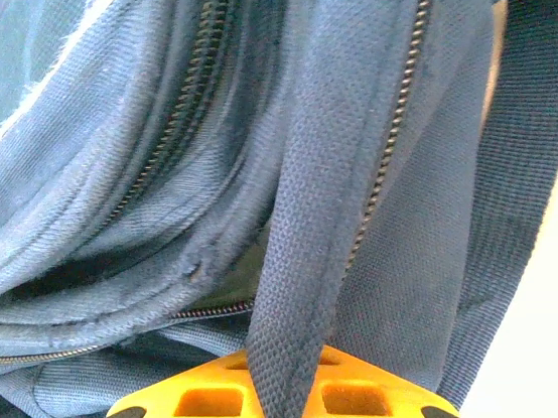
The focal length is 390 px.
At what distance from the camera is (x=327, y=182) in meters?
0.063

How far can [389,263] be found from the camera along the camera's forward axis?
0.103 m

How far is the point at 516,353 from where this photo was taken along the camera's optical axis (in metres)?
0.120

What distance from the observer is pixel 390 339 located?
0.105 metres

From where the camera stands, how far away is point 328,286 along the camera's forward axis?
0.210 ft

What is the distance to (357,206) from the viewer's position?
6.3 cm

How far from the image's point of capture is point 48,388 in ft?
0.425

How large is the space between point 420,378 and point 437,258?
0.035 m

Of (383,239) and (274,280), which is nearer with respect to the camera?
(274,280)

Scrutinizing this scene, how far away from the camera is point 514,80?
0.116m

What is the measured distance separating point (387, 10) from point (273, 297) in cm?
5.0

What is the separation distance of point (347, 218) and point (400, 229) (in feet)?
0.142

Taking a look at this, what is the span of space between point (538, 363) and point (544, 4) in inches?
4.10

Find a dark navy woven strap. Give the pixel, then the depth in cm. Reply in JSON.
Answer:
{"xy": [304, 232], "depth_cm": 6.4}

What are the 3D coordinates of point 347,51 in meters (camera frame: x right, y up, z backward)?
(0.011, 0.025, -0.062)

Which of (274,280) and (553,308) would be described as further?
(553,308)

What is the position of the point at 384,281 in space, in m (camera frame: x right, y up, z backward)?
(0.028, -0.019, -0.103)
